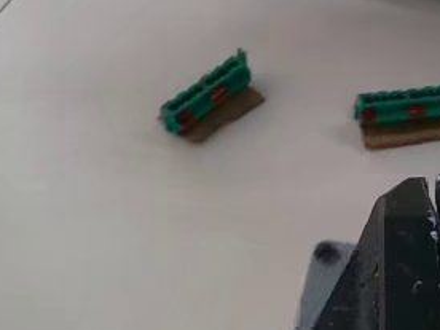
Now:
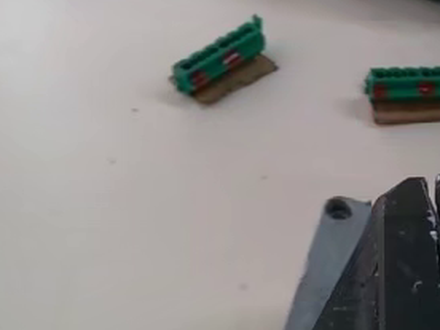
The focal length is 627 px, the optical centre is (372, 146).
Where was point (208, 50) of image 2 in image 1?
[193, 89]
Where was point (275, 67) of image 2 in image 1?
[262, 99]
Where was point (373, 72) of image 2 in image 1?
[361, 98]
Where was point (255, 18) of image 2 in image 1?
[240, 52]
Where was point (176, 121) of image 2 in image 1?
[167, 163]
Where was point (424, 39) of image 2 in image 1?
[411, 57]
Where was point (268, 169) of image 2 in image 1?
[262, 205]
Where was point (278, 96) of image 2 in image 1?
[267, 128]
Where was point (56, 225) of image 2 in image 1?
[54, 281]
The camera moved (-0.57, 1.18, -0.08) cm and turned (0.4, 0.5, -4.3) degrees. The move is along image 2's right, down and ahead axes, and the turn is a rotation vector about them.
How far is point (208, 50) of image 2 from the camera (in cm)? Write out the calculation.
Same point in image 1: (193, 89)
Lens distortion: small
With the camera's turn undone = (193, 89) rotated by (-0.4, -0.5, 4.3) degrees = (192, 80)
Disparity in y = 80 - 50 = 30 px
Pixels from centre = 80 - 146 = -66 px
Depth = (focal length * move down - pixels from centre * move ahead) / disparity = (627 * 1.18 - (-66) * (-0.08)) / 30 = (739.86 - 5.28) / 30 = 734.58 / 30 = 24.5 cm
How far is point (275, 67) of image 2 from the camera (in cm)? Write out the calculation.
Same point in image 1: (262, 99)
Lens distortion: small
With the camera's turn undone = (262, 99) rotated by (-0.4, -0.5, 4.3) degrees = (260, 95)
Disparity in y = 95 - 67 = 28 px
Pixels from centre = 95 - 146 = -51 px
Depth = (focal length * move down - pixels from centre * move ahead) / disparity = (627 * 1.18 - (-51) * (-0.08)) / 28 = (739.86 - 4.08) / 28 = 735.78 / 28 = 26.3 cm
